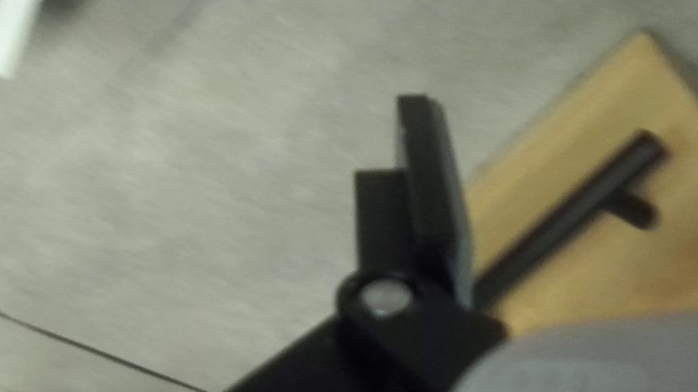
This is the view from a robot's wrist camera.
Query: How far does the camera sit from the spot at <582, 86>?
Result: It's roughly 374 millimetres from the lens.
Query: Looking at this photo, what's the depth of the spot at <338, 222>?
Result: Around 423 millimetres.
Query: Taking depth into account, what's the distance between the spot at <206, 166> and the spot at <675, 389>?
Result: Close to 319 millimetres.
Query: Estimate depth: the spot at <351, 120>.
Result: It's 375 millimetres away.
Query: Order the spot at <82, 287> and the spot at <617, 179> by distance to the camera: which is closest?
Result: It's the spot at <617, 179>.
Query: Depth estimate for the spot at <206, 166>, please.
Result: Looks like 382 millimetres.
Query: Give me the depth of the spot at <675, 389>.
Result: Estimated at 77 millimetres.
